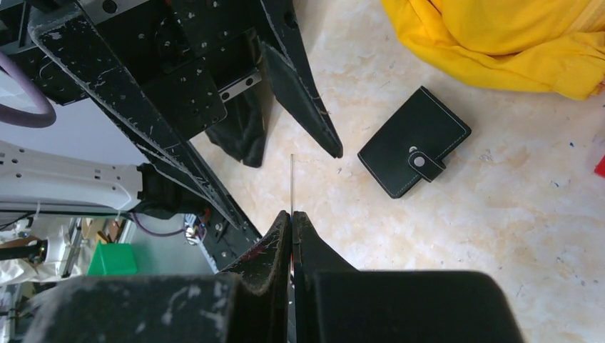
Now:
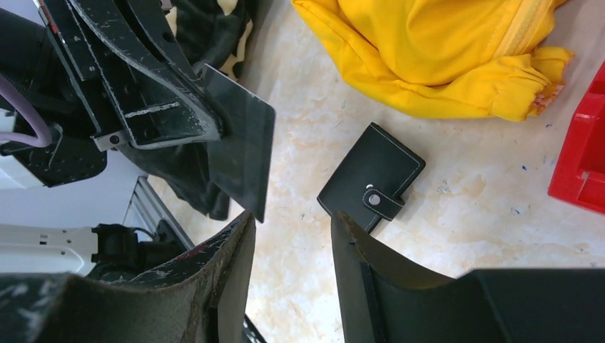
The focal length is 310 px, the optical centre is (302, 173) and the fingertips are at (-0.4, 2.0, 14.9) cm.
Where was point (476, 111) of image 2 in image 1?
[538, 86]
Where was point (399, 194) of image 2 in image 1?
[441, 157]
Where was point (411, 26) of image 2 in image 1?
out of view
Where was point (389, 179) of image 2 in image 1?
[433, 142]
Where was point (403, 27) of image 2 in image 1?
out of view
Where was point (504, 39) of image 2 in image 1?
[582, 14]
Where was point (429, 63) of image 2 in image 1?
[496, 32]
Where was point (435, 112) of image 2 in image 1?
[493, 83]
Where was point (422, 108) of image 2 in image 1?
[480, 77]
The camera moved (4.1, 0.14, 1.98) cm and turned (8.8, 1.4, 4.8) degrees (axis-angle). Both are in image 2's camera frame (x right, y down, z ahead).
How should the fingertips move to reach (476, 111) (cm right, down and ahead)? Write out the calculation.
Match in image 1: (538, 86)
Lens distortion: small
Corrected for the turn = (538, 86) rotated by (-8.8, -1.4, -4.8) degrees = (513, 119)
Shift in x = 513 - 476 = 37 px
Pixels from centre = 513 - 302 = 211 px
Depth = (focal length · move right - pixels from centre · move ahead) / shift = (310 · 4.1 - 211 · 1.98) / 37 = (1271 - 417.78) / 37 = 853.22 / 37 = 23.1 cm
Right of the camera = (x - centre x) · depth / focal length = (476 - 302) · 23.1 / 310 = 13.0 cm
Down from the camera = (y - centre y) · depth / focal length = (111 - 173) · 23.1 / 310 = -4.6 cm
Offset = (right, down, depth) - fingertips = (13.0, -4.6, 23.1) - (-0.4, 2.0, 14.9) = (13.4, -6.6, 8.2) cm
Between the fingers? no
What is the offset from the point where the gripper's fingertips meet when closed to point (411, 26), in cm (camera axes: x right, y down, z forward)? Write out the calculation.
Match in image 1: out of view, so can't triangulate
Depth ≈ 22.9 cm
Right of the camera = (x - centre x) · depth / focal length = (411 - 302) · 22.9 / 310 = 8.1 cm
Down from the camera = (y - centre y) · depth / focal length = (26 - 173) · 22.9 / 310 = -10.9 cm
Offset = (right, down, depth) - fingertips = (8.1, -10.9, 22.9) - (-0.4, 2.0, 14.9) = (8.5, -12.9, 8.0) cm
Between the fingers? no
